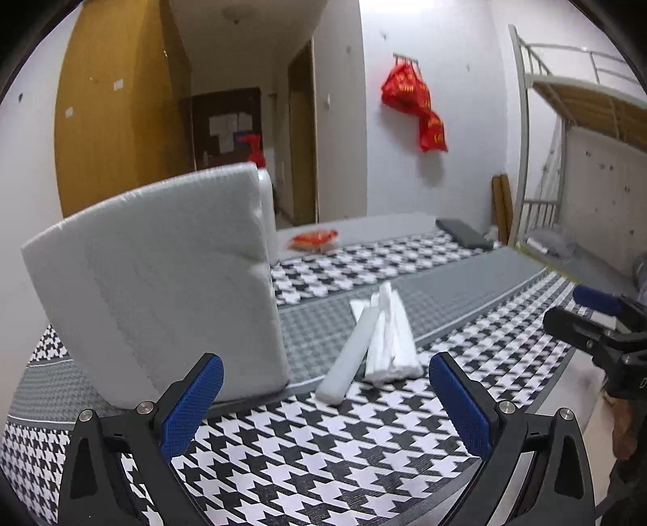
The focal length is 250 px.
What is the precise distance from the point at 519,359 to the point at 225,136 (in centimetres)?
394.7

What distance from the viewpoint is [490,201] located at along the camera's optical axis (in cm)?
182.5

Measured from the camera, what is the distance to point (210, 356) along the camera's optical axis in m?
0.100

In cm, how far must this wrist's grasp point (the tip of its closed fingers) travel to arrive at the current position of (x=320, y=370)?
8.3

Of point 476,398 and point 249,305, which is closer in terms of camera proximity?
point 476,398

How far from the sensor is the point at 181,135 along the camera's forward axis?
6.928ft

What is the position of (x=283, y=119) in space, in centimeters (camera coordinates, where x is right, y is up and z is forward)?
(-51.6, 199.5, 257.8)

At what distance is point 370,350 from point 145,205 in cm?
18.6

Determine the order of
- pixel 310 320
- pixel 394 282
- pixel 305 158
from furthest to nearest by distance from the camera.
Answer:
pixel 305 158, pixel 394 282, pixel 310 320

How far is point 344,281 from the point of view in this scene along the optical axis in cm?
33.0

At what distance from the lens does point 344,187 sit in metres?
1.622

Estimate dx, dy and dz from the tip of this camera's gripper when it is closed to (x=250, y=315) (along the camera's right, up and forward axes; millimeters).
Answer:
(-44, 15, 11)

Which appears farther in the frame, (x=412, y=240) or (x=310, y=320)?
(x=412, y=240)

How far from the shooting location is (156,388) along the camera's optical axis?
14.3cm

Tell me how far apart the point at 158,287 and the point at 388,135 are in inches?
58.94

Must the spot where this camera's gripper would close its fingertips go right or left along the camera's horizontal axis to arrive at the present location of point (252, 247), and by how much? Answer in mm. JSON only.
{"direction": "left", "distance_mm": 38}

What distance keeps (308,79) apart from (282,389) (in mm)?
2919

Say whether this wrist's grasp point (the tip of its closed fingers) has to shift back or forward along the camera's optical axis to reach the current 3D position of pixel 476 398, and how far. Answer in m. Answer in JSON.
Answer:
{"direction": "back", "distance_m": 0.062}

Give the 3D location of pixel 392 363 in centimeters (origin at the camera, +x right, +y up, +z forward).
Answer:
(5.1, -6.3, 18.0)

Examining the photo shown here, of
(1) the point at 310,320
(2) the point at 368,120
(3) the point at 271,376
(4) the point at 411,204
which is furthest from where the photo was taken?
(4) the point at 411,204

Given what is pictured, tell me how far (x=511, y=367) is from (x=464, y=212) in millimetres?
1953

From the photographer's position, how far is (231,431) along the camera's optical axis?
0.150m

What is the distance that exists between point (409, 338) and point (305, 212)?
2.821m

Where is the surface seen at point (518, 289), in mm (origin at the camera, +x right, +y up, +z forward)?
(288, -12, 291)

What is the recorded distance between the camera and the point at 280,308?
284 mm

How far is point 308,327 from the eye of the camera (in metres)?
0.252

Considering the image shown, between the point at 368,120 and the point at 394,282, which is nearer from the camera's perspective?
the point at 394,282
